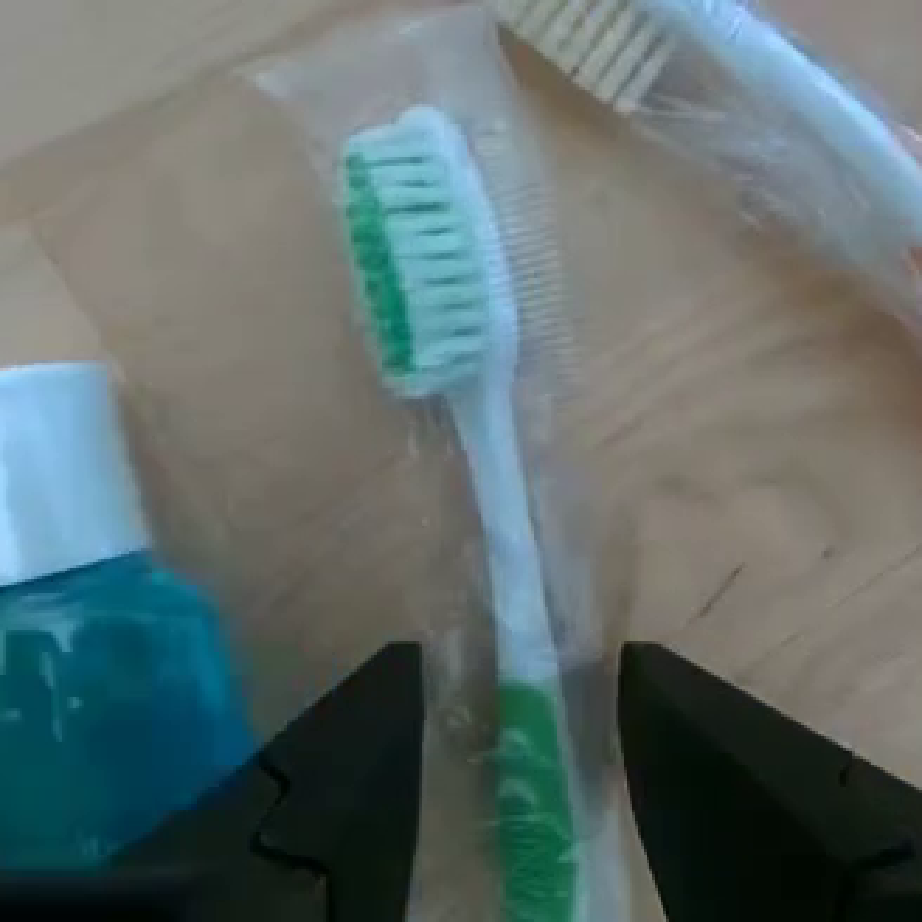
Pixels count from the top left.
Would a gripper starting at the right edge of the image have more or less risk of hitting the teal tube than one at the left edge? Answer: less
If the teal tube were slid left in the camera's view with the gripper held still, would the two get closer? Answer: no
